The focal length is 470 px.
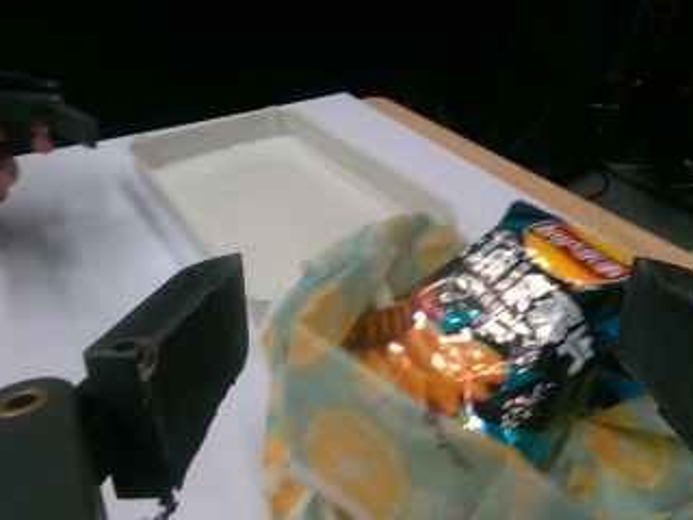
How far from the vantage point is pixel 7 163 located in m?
0.428

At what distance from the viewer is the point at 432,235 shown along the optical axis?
1.073 ft

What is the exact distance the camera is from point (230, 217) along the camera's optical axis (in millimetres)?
481

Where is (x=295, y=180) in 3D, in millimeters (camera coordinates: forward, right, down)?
(537, -56, -89)

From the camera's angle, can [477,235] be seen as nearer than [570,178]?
Yes

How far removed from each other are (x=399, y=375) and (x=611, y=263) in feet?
0.427

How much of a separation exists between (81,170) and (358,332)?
441 millimetres

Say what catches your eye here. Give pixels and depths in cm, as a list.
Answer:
- crisp packet (512, 315): 24.1 cm
- tray (260, 185): 53.1 cm

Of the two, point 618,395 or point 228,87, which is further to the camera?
point 228,87

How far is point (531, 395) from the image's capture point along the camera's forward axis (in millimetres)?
222

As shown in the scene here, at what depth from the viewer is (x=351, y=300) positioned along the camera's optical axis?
228 millimetres

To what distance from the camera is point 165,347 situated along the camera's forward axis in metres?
0.068

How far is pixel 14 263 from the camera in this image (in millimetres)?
425

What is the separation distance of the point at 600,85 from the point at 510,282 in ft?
5.842

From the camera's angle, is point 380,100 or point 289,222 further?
point 380,100

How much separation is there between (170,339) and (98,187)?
0.520m

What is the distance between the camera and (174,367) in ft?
0.232

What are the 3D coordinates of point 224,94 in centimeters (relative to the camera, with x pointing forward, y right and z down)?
(137.8, -34.7, -47.5)
